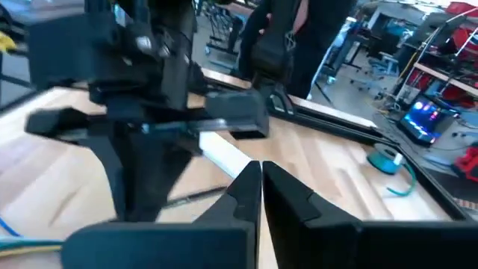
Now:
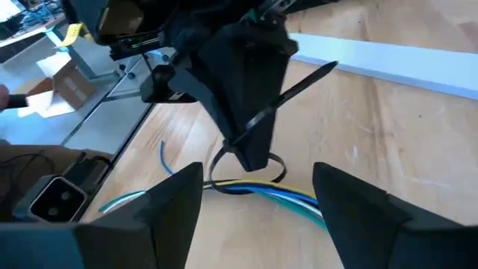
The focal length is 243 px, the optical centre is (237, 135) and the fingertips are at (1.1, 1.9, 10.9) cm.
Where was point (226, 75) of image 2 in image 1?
[145, 160]
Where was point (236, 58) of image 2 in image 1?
[160, 153]
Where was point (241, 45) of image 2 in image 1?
[168, 146]
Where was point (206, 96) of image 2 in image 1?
[114, 164]
